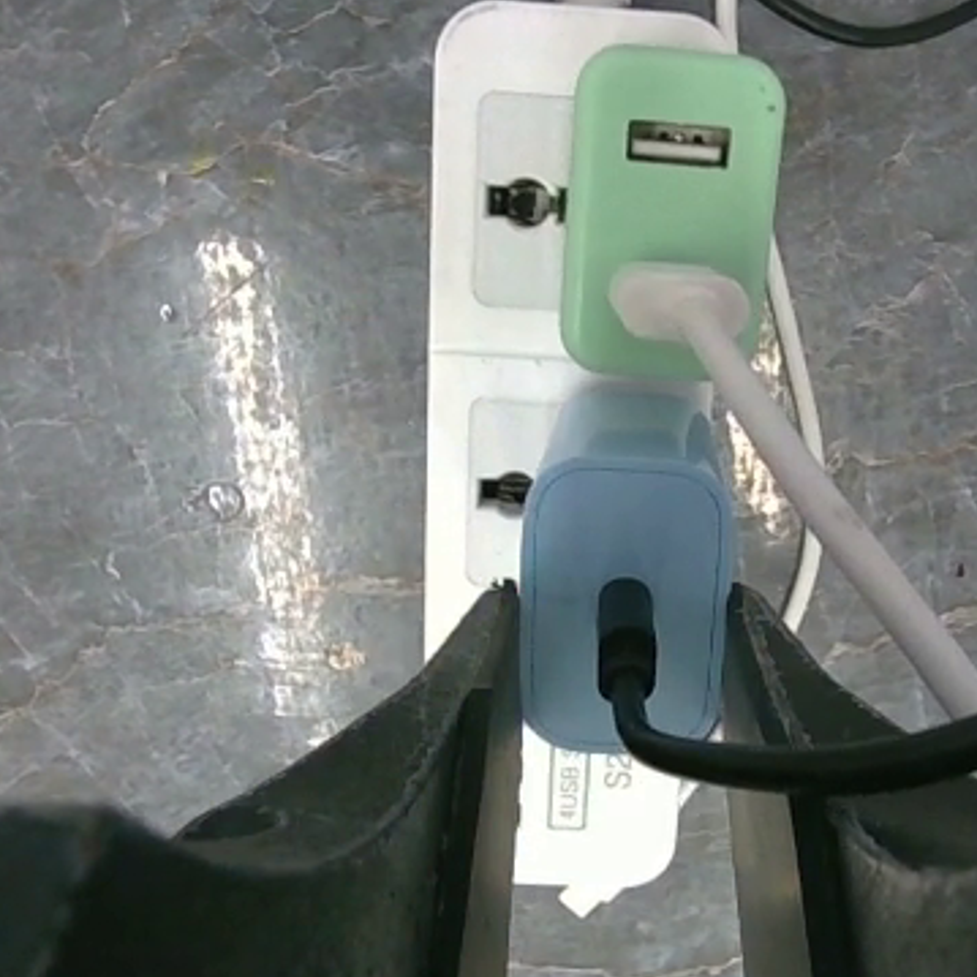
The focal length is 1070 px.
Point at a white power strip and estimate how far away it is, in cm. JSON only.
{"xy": [600, 820], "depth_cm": 20.0}
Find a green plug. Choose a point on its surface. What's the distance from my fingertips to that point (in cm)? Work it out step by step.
Where the fingertips would meet: pixel (626, 619), depth ≈ 14.9 cm
Green plug: pixel (679, 129), depth ≈ 12.7 cm
Forward = object depth - fingertip depth = 12.7 - 14.9 = -2.2 cm
Right of the fingertips ≈ 0.7 cm
Down from the fingertips ≈ -6.2 cm
Straight-line distance = sqrt(forward^2 + right^2 + down^2) = sqrt((-2.2)^2 + 0.7^2 + (-6.2)^2) = 6.6 cm
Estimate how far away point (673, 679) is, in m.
0.14
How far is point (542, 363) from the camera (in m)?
0.18
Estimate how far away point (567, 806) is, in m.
0.20
